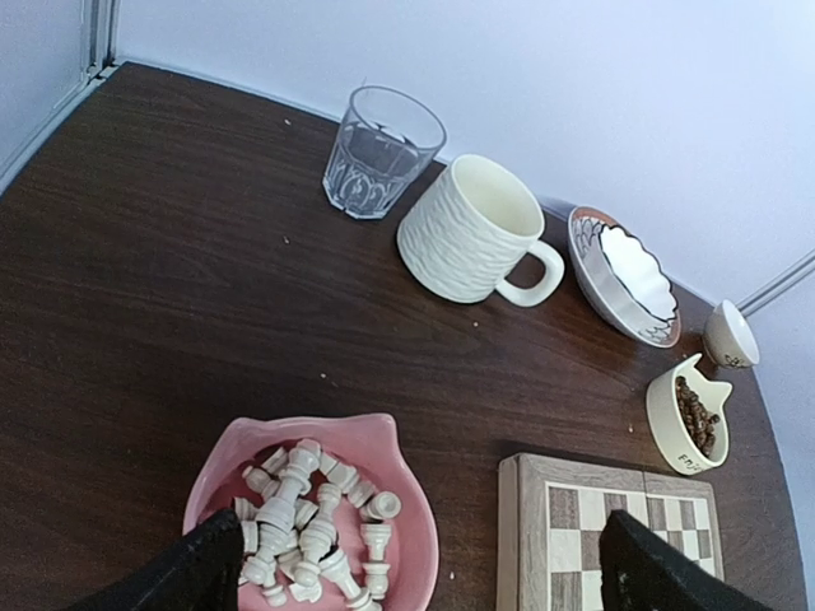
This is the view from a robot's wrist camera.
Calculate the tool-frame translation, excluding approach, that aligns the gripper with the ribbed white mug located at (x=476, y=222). 3.7 centimetres right, then 2.7 centimetres up.
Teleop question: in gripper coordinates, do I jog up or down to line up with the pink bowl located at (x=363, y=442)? Down.
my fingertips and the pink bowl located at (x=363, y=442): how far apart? 12.5 centimetres.
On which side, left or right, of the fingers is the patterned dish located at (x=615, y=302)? Right.
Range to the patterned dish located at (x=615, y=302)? 42.6 centimetres.
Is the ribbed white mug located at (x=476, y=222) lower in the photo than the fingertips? No.
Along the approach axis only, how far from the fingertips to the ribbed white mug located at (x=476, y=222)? 23.3 centimetres.
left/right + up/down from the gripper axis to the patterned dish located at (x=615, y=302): 20.5 centimetres right, then 7.2 centimetres down.
